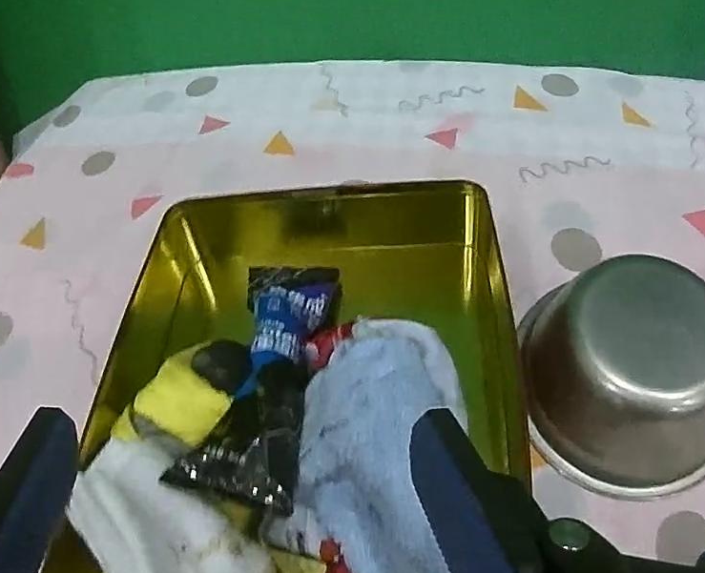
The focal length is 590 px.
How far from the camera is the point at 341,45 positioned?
48.7cm

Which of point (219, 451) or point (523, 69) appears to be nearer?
point (219, 451)

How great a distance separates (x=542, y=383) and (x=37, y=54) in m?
0.600

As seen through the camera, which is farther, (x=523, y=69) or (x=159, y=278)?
(x=523, y=69)

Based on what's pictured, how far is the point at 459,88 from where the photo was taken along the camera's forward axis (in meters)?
0.444

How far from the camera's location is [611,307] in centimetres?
24.5

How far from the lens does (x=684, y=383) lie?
0.713ft

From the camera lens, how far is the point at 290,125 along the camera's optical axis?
0.438 meters

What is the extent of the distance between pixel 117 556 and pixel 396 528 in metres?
0.097

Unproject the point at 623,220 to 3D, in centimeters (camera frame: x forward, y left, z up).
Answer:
(33.5, -16.9, 3.8)

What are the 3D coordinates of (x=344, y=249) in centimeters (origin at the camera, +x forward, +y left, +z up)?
(33.8, 0.4, 2.1)

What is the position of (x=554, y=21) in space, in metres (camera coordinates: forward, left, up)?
(0.432, -0.176, 0.213)

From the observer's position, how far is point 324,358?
0.246 m

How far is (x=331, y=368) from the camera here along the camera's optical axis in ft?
0.707

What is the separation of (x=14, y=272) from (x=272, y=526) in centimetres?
26.8

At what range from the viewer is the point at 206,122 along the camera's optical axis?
0.457 m

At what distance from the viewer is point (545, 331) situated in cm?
26.4

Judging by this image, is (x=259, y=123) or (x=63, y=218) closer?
(x=63, y=218)

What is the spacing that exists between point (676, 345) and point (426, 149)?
22.7 centimetres

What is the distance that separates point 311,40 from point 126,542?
0.438 meters

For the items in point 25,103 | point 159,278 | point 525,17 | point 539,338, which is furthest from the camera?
point 25,103

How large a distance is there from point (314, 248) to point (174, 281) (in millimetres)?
83

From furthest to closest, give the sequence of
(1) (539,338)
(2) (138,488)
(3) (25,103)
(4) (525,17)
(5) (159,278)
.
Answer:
(3) (25,103)
(4) (525,17)
(5) (159,278)
(1) (539,338)
(2) (138,488)
